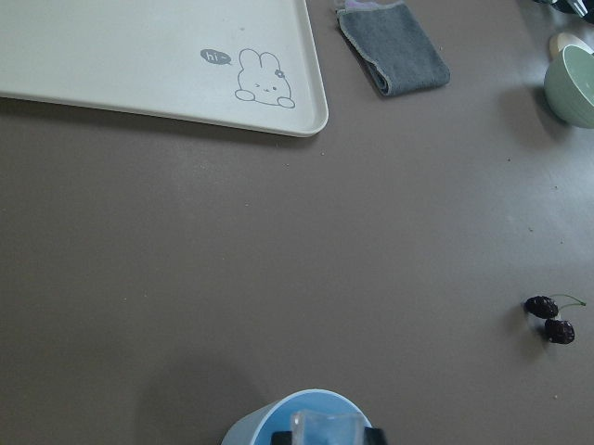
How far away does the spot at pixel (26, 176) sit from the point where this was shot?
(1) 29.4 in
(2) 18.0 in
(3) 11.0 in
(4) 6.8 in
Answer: (3)
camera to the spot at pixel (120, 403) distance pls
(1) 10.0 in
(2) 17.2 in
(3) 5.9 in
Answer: (1)
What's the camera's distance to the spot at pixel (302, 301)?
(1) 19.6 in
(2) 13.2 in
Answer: (2)
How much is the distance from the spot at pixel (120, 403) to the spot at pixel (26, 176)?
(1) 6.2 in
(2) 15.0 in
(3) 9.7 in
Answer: (1)
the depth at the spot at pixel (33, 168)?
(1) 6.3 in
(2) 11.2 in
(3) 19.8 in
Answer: (2)
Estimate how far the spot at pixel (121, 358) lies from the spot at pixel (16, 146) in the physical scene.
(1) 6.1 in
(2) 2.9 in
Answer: (1)
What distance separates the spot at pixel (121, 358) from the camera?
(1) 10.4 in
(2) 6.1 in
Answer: (1)
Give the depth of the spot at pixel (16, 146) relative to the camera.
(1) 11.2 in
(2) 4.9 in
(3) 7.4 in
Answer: (1)
